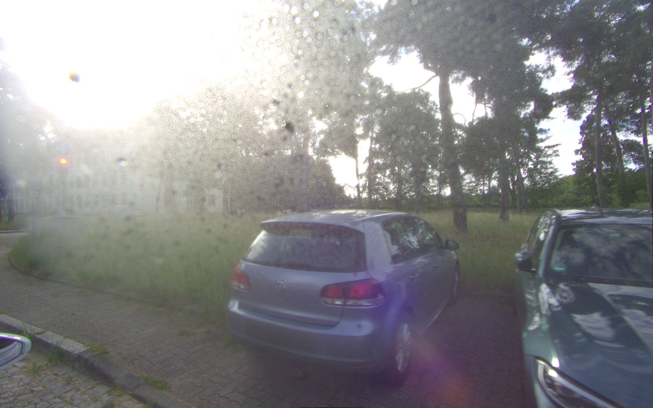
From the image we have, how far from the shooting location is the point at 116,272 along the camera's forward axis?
242 inches

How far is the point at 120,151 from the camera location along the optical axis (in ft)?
175

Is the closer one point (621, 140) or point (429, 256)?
point (429, 256)

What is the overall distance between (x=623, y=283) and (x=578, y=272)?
1.03 metres

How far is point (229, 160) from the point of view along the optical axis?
2495 centimetres

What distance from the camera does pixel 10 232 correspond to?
22.8m

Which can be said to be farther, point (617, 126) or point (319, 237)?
point (617, 126)

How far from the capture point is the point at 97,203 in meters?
57.8

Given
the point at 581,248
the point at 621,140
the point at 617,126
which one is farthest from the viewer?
the point at 621,140

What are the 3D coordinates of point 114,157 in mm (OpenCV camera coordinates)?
(-34707, -8275, 54669)

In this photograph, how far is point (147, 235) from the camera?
22.3ft

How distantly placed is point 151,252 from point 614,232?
6863mm

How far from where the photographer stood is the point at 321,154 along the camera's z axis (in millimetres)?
22634

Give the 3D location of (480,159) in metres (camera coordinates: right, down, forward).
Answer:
(3.49, -1.10, 7.61)

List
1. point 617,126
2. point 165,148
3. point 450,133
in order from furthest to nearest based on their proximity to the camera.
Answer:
1. point 617,126
2. point 165,148
3. point 450,133

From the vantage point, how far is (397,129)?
657 centimetres

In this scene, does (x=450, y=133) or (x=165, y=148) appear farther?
(x=165, y=148)

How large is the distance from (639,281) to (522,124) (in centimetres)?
433

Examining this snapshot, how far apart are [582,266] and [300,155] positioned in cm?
1996

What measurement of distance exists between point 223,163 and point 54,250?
2324cm

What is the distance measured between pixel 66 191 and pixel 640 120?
298 ft

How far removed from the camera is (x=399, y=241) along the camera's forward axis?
3268mm

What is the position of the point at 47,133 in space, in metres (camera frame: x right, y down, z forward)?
(-23.43, -6.20, 27.97)
